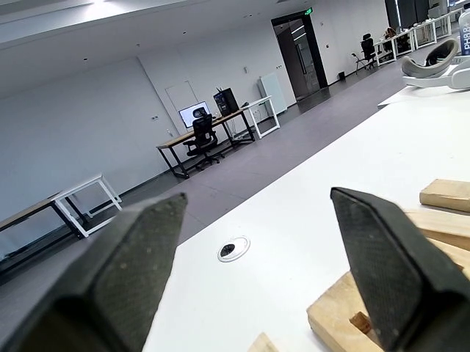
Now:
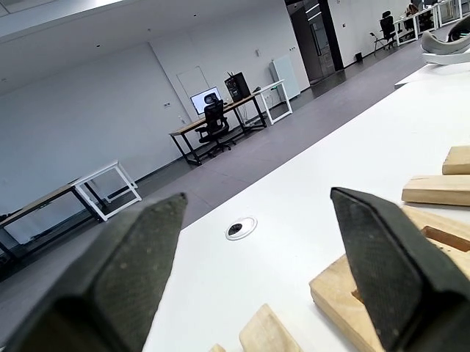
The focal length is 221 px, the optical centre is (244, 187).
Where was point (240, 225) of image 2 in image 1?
[233, 246]
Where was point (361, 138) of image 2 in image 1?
[348, 157]
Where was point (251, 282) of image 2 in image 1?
[246, 308]
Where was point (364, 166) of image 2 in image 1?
[353, 185]
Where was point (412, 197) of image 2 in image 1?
hidden
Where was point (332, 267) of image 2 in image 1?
[329, 292]
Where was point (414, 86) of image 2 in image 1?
[397, 107]
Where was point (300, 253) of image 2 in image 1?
[295, 275]
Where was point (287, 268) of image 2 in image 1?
[283, 291]
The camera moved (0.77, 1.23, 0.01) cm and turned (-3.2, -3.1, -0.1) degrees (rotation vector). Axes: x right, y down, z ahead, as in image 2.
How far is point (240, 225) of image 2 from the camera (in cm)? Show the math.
In image 1: (233, 246)
Lens distortion: small
Without the rotation = (233, 246) rotated by (3.2, 3.1, 0.1) degrees = (245, 233)
Disparity in y = 233 - 225 = 8 px, too small to triangulate
Estimated depth: about 38.0 cm
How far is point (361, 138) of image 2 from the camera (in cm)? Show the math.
In image 1: (348, 157)
Lens distortion: small
Without the rotation = (348, 157) rotated by (3.2, 3.1, 0.1) degrees = (364, 143)
Disparity in y = 143 - 138 = 5 px, too small to triangulate
Estimated depth: about 49.3 cm
